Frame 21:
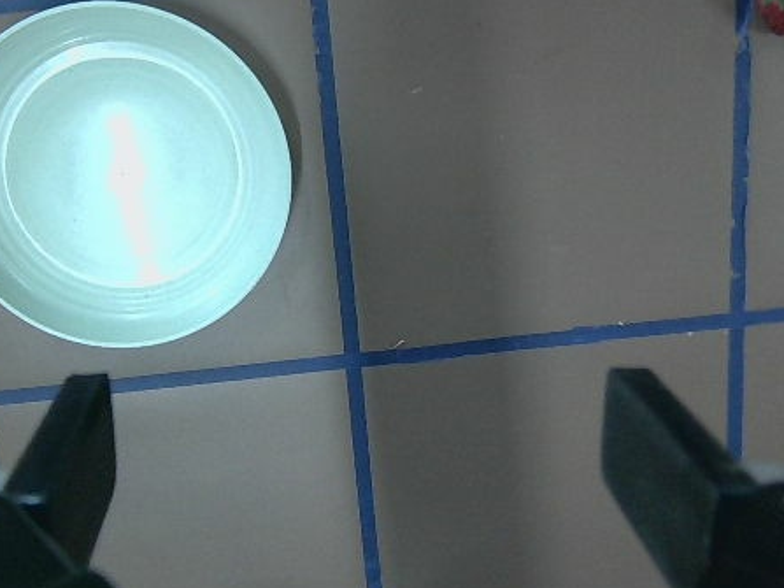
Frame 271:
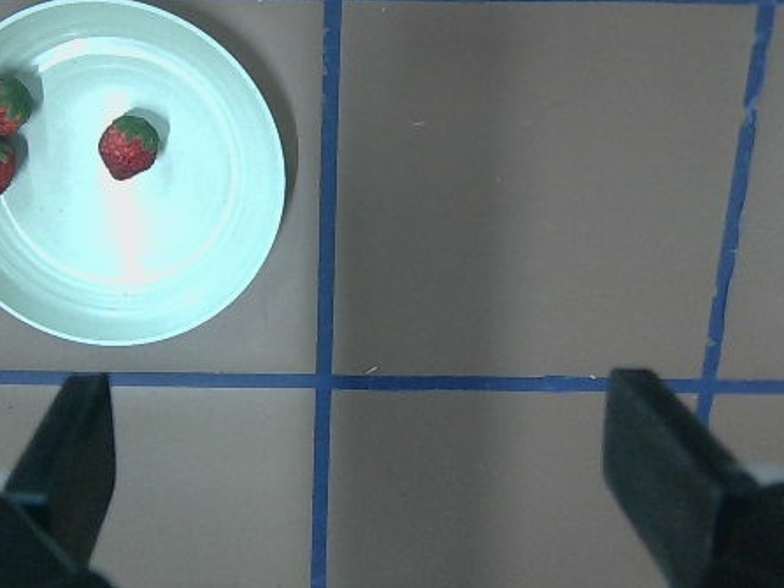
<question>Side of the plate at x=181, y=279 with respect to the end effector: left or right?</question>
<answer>left</answer>
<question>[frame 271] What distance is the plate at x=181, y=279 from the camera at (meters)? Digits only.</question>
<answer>0.482</answer>
